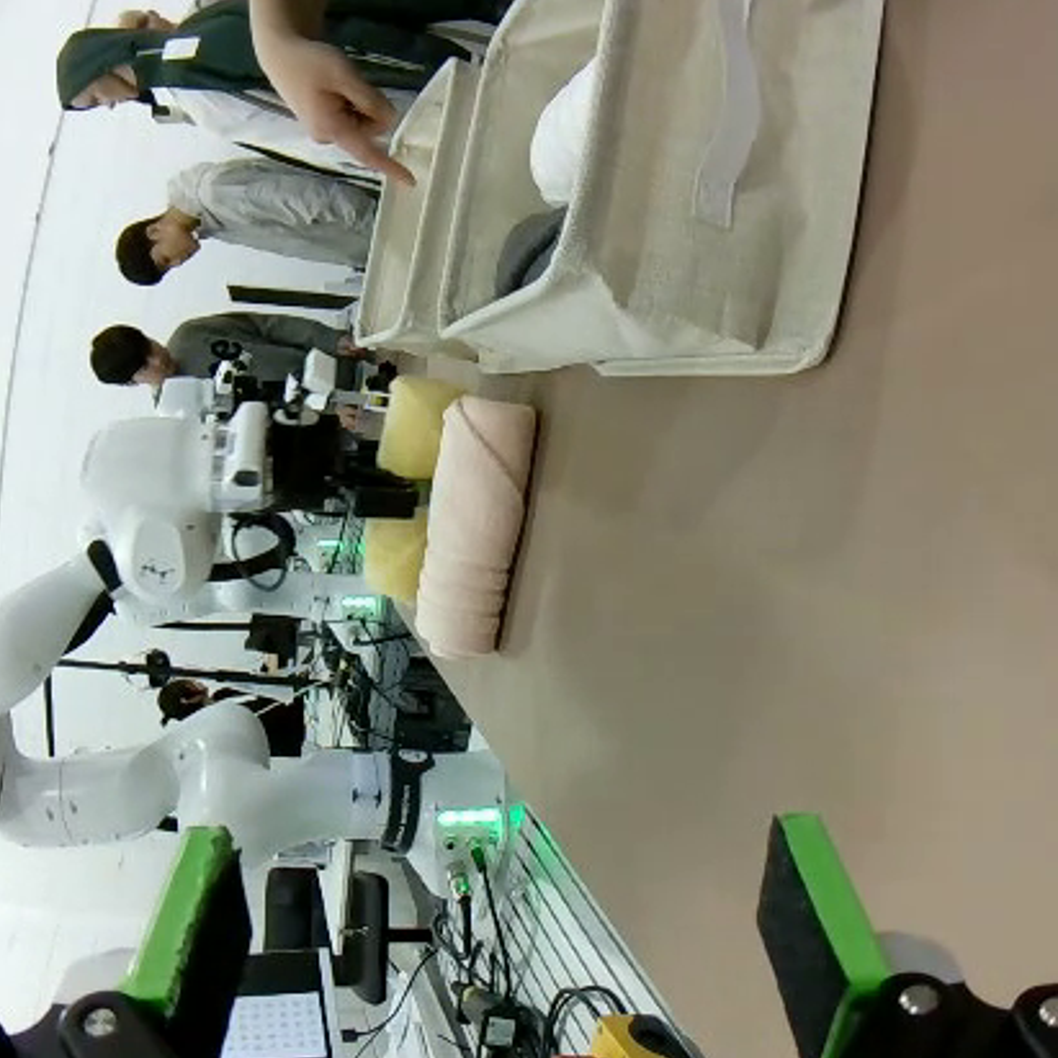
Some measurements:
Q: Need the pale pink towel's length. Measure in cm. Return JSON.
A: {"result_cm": 20.9}
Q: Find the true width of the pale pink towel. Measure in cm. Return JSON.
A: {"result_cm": 7.3}
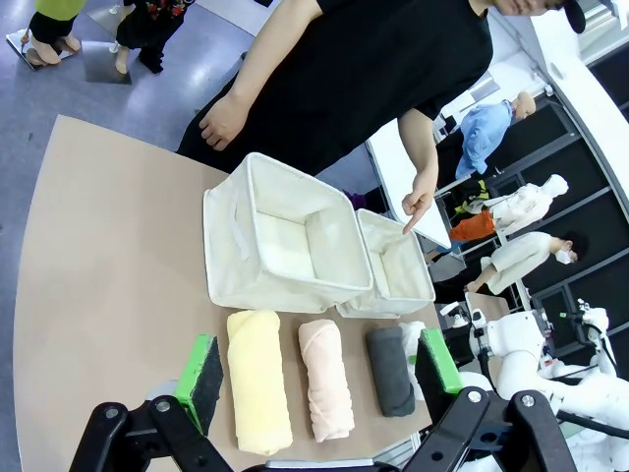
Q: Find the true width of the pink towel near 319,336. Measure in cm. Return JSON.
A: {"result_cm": 6.4}
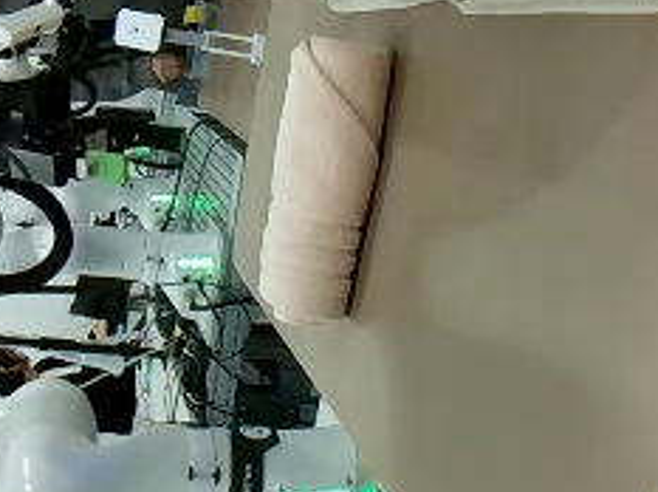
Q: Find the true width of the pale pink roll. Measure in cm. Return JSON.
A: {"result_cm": 7.3}
